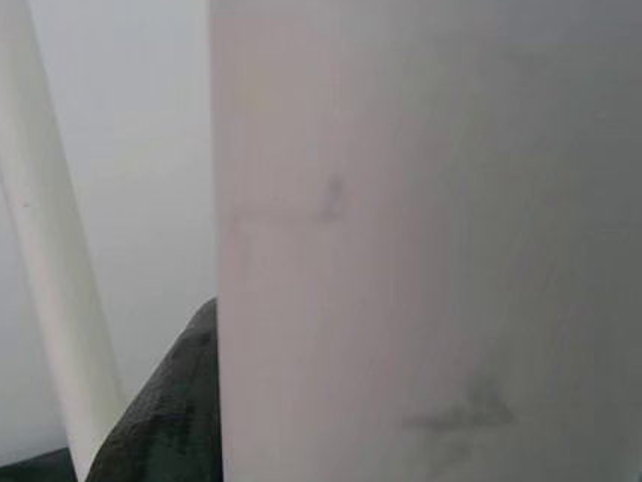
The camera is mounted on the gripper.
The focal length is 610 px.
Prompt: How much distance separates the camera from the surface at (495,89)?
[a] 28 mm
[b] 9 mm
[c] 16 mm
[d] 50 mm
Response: [d]

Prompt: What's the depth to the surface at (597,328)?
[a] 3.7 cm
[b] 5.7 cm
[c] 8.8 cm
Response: [b]

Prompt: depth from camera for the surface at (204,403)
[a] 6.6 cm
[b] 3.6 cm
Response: [a]

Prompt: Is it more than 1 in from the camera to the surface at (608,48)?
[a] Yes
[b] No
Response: [a]

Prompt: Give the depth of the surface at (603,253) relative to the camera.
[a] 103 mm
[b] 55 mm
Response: [b]

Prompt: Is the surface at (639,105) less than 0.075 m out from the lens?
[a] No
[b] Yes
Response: [b]

